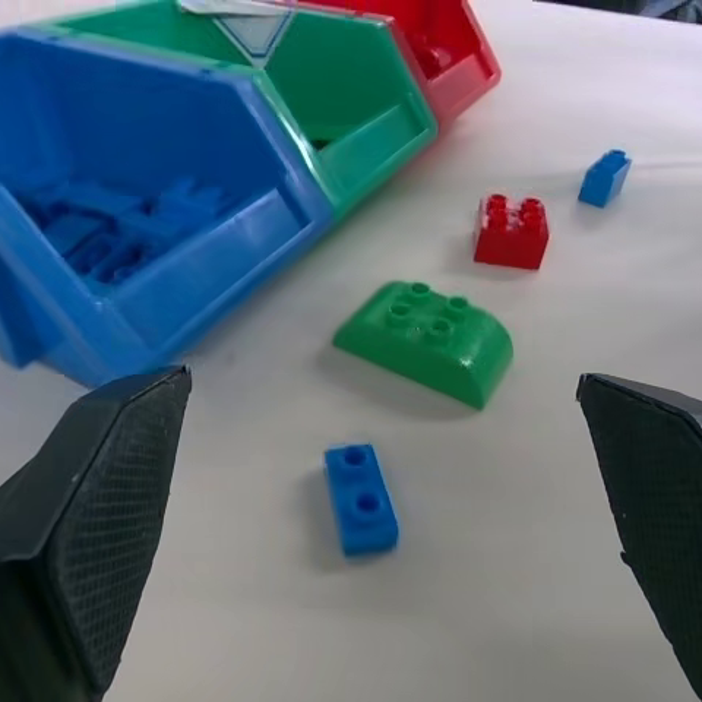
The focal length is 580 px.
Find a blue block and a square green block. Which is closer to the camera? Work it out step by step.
Blue block: at (363, 508), depth ~ 17.5 cm
Square green block: at (440, 342), depth ~ 21.2 cm
Compare the depths: 17.5 < 21.2
Answer: blue block
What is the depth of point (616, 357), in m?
0.242
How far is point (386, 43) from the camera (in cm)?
32.7
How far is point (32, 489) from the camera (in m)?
0.063
